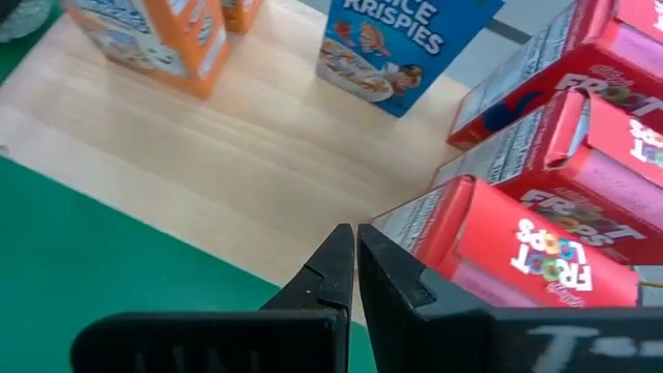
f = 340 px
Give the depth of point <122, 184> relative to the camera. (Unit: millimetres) About 211 millimetres
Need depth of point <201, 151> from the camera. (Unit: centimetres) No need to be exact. About 22 centimetres
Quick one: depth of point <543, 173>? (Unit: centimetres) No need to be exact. About 12 centimetres
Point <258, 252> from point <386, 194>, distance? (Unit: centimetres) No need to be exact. About 9 centimetres
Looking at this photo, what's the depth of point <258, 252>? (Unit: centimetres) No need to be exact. About 21 centimetres
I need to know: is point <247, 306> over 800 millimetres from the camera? No
